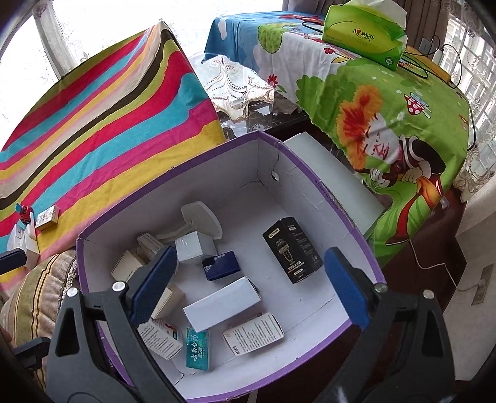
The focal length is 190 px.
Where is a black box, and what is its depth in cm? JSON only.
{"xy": [293, 250], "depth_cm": 23.8}
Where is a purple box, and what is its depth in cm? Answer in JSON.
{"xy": [335, 206], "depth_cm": 19.0}
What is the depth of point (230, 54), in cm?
44.2
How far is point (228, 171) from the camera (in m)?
0.275
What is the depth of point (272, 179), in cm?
30.1
